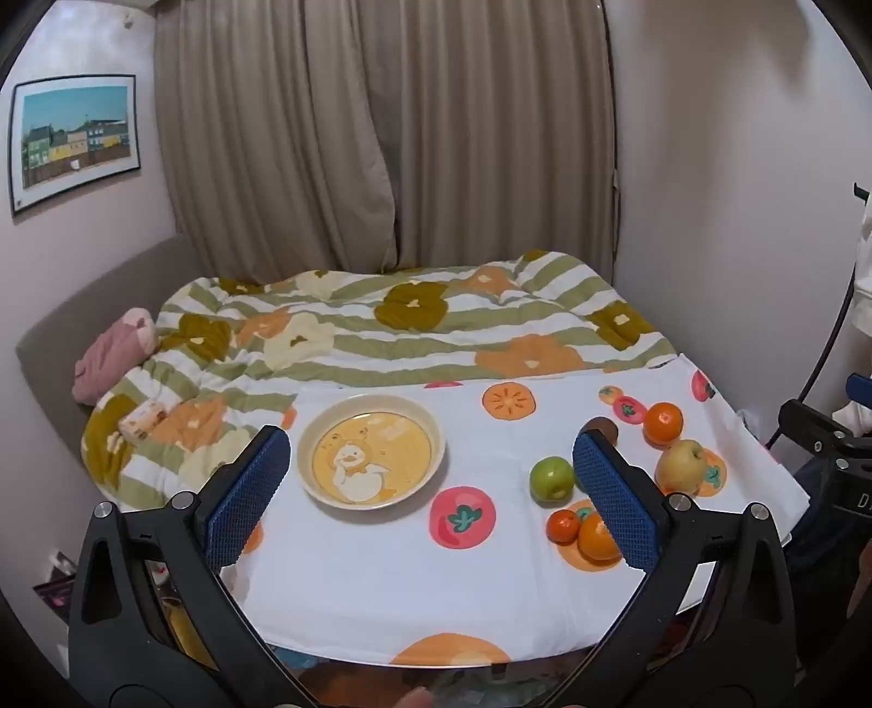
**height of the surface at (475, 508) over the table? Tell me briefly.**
It's 0.0 centimeters up.

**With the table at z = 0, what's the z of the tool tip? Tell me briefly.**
I'd estimate 25.7 centimeters.

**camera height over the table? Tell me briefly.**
The camera is at 35.6 centimeters.

